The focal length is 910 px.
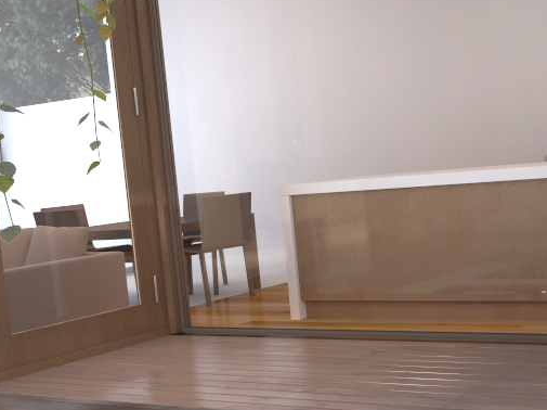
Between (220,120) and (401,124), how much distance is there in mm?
1122

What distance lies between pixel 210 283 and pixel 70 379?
950mm

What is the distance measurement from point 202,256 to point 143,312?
0.41m

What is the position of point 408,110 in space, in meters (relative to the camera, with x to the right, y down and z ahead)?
(0.59, -0.43, 4.16)

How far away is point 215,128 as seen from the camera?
499cm

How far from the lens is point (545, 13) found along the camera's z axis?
3.66 metres

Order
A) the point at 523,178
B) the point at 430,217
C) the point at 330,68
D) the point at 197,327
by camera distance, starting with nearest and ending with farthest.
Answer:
the point at 523,178
the point at 430,217
the point at 330,68
the point at 197,327

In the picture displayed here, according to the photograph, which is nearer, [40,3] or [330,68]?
[330,68]

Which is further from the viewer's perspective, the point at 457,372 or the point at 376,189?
the point at 376,189

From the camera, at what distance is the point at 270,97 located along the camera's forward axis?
4716 millimetres

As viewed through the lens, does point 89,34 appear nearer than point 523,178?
No

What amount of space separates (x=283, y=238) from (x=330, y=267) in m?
0.32

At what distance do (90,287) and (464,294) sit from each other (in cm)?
193

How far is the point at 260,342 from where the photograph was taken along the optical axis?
4.68 m

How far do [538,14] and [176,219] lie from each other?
7.80ft

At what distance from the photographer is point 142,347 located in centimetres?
497

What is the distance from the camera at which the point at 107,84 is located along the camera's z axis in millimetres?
5067

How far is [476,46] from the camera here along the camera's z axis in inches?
153

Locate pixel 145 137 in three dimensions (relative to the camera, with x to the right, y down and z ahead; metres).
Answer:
(-0.65, -0.36, 5.21)

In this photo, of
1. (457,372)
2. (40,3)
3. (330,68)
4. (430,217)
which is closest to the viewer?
(457,372)

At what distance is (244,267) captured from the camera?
4.94 meters

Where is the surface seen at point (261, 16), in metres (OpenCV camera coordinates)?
(-0.06, -0.92, 4.70)

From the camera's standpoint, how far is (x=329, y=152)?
449 cm
